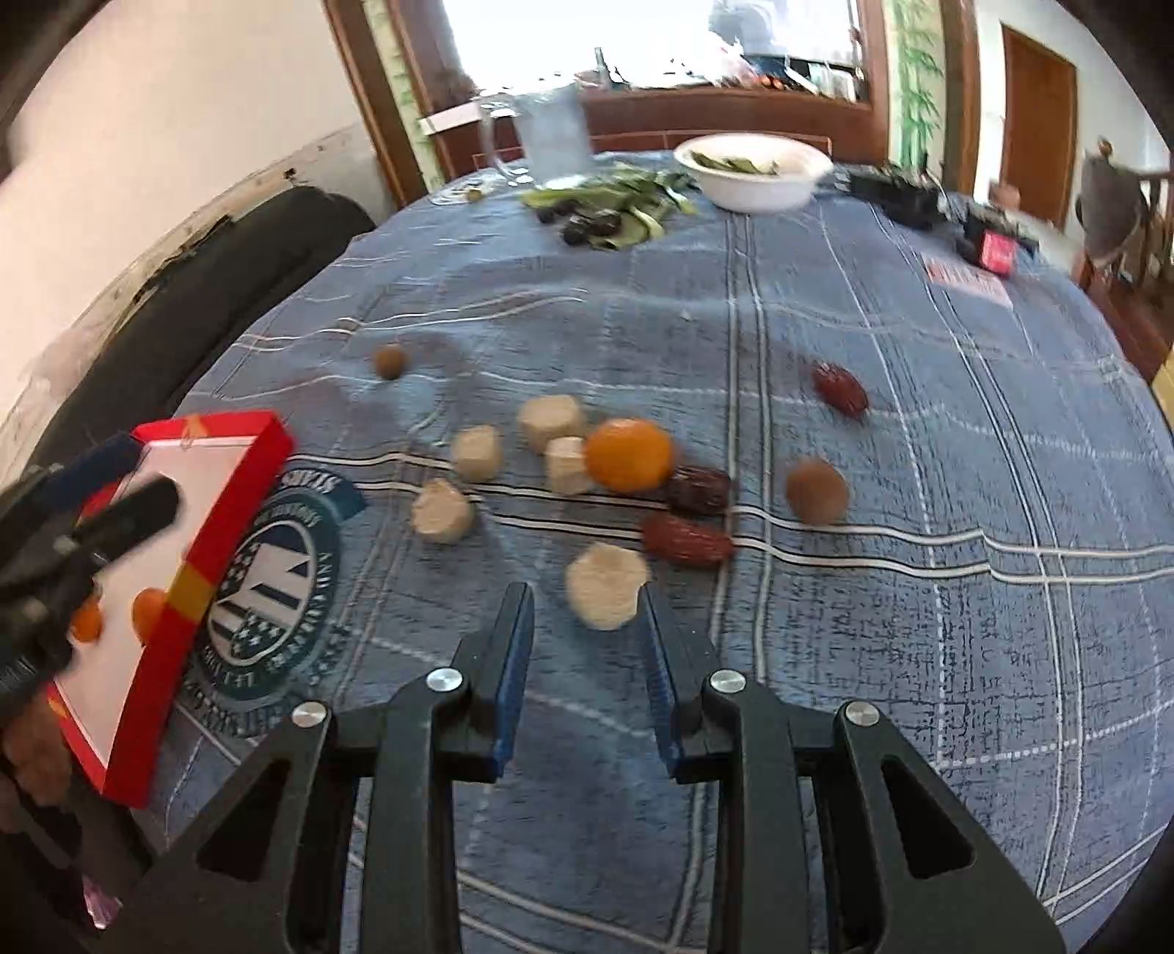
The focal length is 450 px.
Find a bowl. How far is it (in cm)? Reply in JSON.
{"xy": [731, 190], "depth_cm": 31.4}
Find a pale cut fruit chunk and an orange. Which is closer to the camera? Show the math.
Pale cut fruit chunk: at (605, 581), depth ≈ 14.3 cm
Orange: at (629, 452), depth ≈ 16.4 cm
Compare the depths: 14.3 < 16.4
Answer: pale cut fruit chunk
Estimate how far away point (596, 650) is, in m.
0.142
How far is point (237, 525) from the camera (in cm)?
20.5
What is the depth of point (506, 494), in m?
0.190
